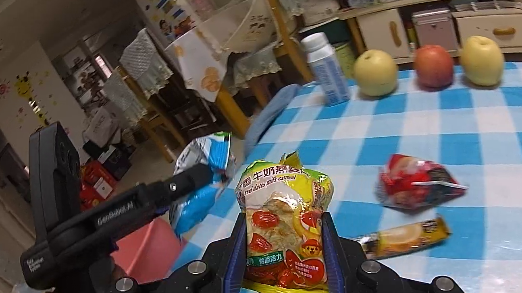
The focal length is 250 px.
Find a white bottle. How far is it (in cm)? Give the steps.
Location: (322, 61)
Edge pixels: (313, 73), (339, 63)
Size in pixels = √((339 − 313)² + (73 − 63)²) = 28 px
Actual size ≈ 4.9 cm
Distance = focal length × actual size / size in pixels = 250 × 4.9 / 28 = 43.8 cm
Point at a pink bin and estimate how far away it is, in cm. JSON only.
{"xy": [148, 252], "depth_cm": 30.7}
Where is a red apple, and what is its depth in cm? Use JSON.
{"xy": [432, 61], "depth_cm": 32.2}
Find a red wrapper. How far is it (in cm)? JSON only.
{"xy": [410, 183], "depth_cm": 21.4}
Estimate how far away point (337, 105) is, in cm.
46.0
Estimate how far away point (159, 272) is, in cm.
31.6
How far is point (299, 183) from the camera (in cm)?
11.6
